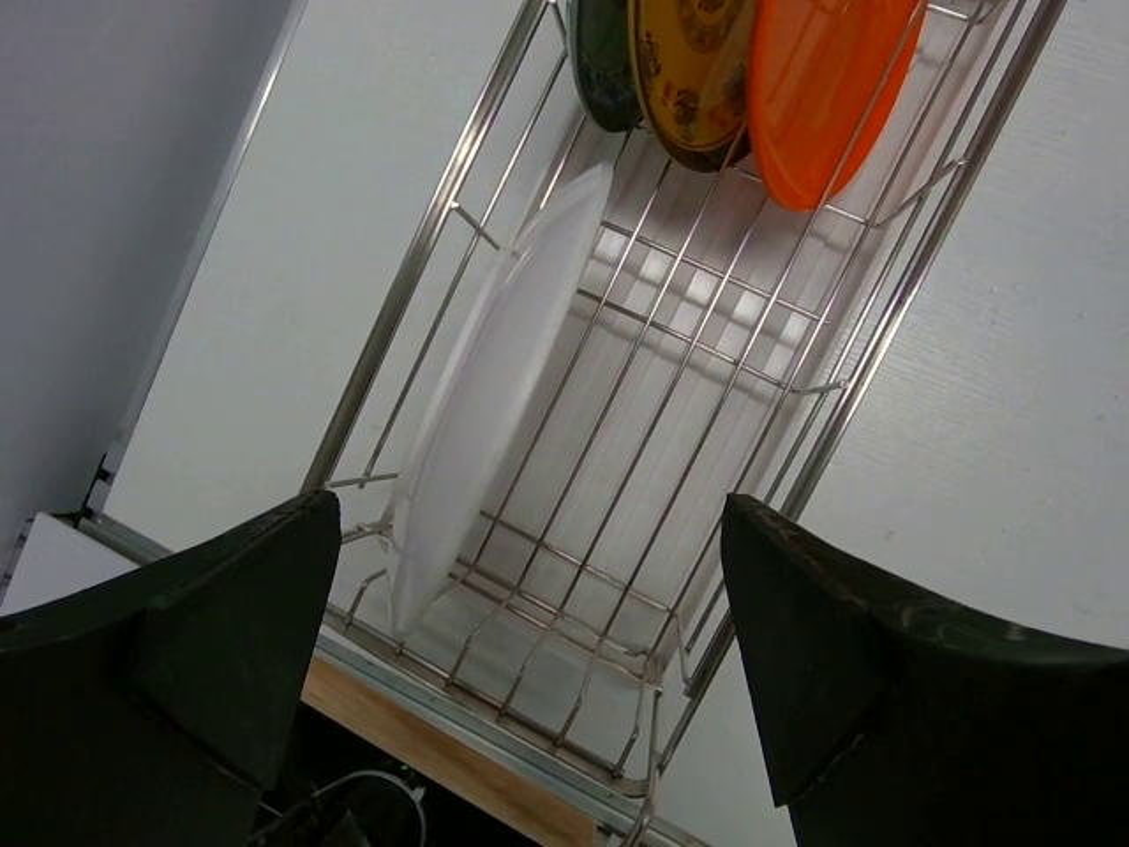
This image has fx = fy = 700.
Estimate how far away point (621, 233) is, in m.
0.35
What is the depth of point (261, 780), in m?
0.11
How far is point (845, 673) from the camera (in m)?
0.08
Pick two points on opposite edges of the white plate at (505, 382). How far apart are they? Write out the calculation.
Actual size ≈ 15.8 cm
Edges: (389, 604), (575, 177)
Size in the image = √((575 − 389)² + (604 − 177)²) = 466 px
